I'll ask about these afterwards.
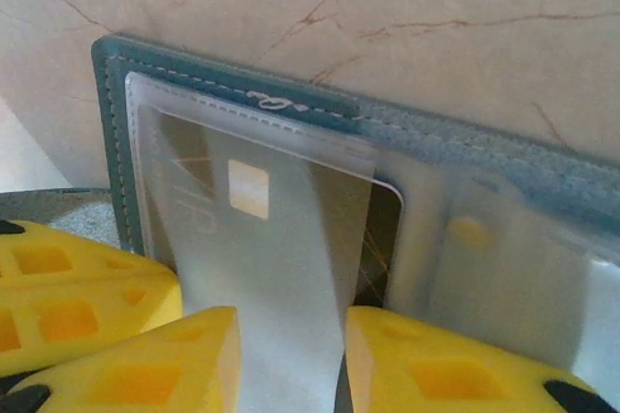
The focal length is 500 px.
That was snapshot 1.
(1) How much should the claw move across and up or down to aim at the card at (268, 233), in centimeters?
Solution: Left by 0.5 cm, up by 1.6 cm.
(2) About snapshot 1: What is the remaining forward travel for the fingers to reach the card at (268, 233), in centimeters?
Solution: 0.9 cm.
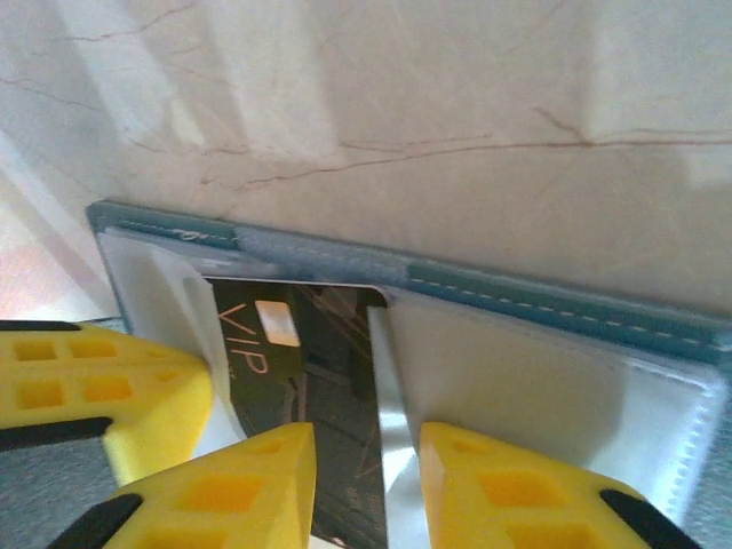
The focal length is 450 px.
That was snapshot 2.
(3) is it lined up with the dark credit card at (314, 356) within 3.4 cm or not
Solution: Yep.
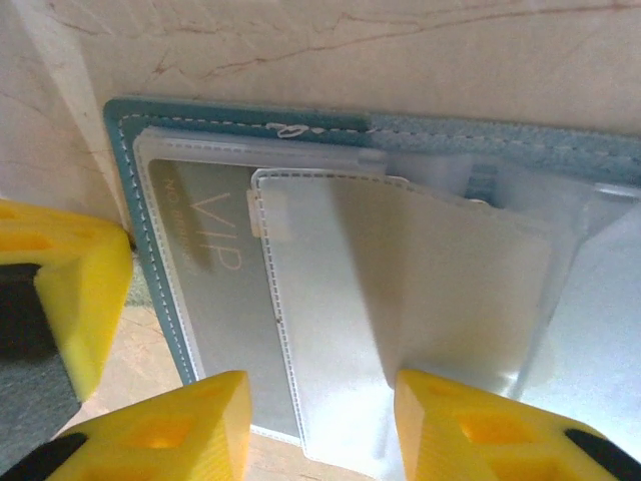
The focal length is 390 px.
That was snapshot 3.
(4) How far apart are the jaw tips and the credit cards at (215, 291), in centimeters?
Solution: 3.5 cm.
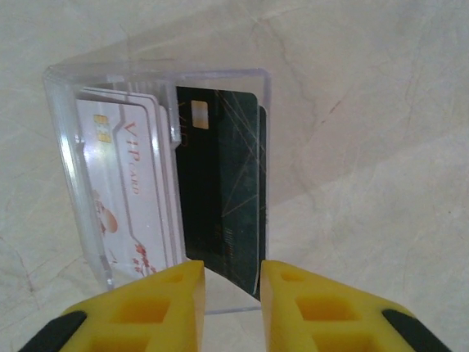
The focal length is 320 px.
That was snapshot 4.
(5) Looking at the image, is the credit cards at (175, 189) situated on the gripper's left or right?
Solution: Left.
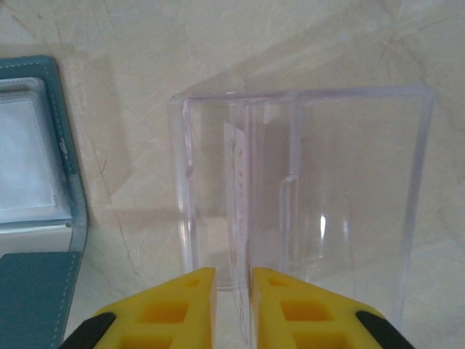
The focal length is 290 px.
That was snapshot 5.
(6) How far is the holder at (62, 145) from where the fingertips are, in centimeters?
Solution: 11.0 cm.
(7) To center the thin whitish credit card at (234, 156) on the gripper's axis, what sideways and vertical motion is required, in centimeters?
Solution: Right by 0.1 cm, up by 1.9 cm.
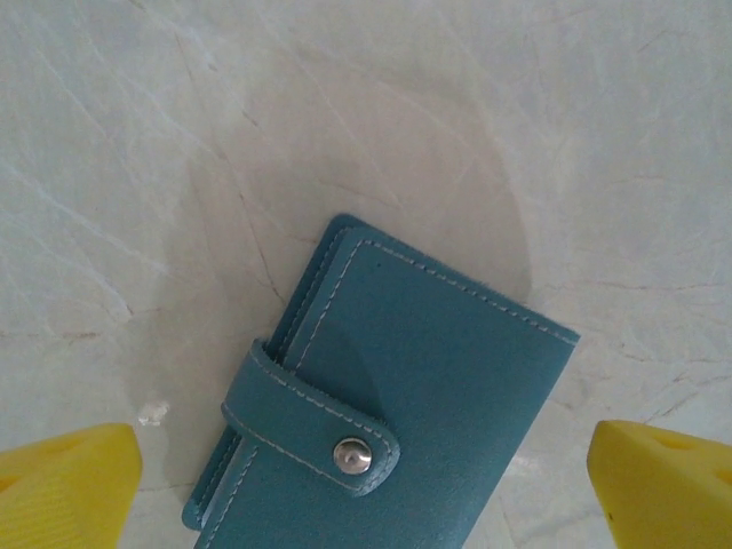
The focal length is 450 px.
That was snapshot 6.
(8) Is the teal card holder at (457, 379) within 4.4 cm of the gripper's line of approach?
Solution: Yep.
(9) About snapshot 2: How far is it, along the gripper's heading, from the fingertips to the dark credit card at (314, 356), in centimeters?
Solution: 1.2 cm.
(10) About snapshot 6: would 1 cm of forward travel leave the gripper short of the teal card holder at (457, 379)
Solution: Yep.
